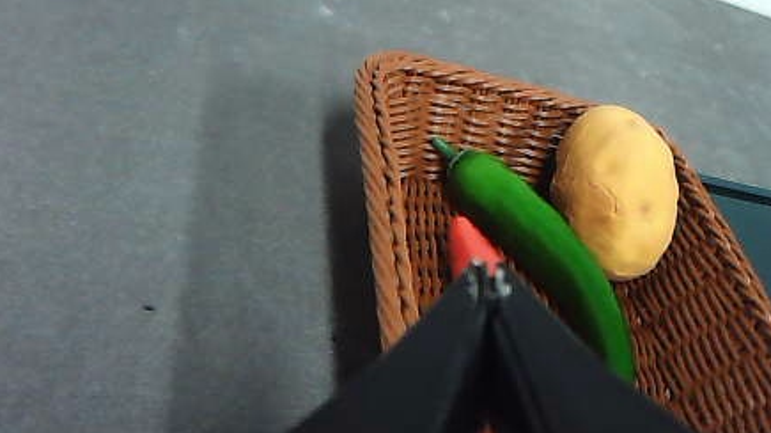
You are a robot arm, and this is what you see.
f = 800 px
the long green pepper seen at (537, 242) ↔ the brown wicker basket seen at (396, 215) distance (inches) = 3.8
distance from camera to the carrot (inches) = 14.2
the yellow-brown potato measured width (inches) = 2.6
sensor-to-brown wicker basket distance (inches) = 12.0
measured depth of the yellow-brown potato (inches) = 15.2
